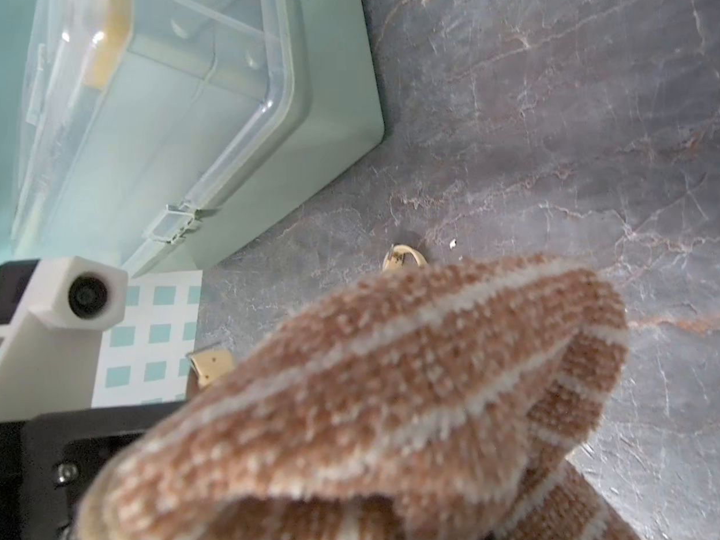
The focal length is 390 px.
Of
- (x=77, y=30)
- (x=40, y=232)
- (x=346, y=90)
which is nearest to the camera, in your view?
(x=77, y=30)

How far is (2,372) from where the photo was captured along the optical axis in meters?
0.191

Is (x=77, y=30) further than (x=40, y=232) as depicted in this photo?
No

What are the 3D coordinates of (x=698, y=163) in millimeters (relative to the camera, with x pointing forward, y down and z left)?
(176, -52, -178)

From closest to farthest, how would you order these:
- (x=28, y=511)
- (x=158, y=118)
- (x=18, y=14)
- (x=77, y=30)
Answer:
(x=28, y=511)
(x=77, y=30)
(x=158, y=118)
(x=18, y=14)

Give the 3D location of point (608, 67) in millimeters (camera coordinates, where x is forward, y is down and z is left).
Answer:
(212, -115, -151)

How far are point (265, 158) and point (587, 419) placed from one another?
30.3 cm

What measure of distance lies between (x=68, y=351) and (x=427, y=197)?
0.785ft

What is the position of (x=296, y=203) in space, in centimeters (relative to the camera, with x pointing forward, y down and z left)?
(44.1, -6.9, 6.5)

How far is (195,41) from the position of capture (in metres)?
0.257

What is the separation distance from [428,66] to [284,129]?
0.132 meters

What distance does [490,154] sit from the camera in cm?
27.2

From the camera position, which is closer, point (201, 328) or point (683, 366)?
point (683, 366)

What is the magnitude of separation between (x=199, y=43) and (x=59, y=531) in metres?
0.240

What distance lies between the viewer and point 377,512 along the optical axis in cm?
6.0

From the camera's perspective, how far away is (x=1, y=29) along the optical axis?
52.0 cm

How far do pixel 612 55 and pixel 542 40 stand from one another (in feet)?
0.168

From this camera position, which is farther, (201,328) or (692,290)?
(201,328)

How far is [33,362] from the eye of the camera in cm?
20.1

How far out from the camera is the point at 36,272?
211 mm

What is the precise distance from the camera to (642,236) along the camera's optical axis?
195mm

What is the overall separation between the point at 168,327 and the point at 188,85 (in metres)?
0.524

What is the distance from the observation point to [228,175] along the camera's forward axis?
1.125ft
